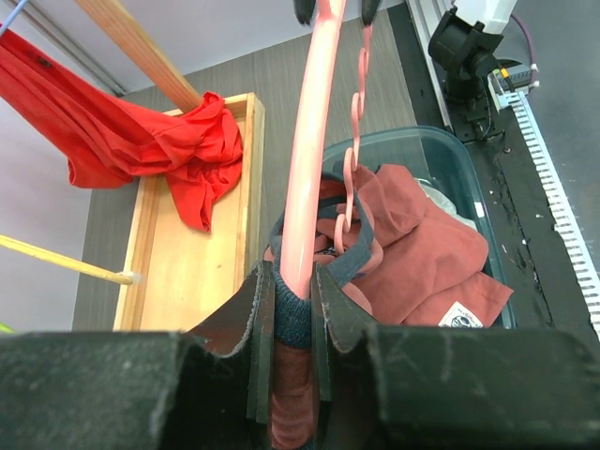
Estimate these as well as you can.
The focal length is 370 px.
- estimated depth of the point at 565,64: 58.5 cm
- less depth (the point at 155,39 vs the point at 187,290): the point at 187,290
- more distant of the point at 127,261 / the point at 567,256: the point at 127,261
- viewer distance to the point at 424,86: 65.7 cm
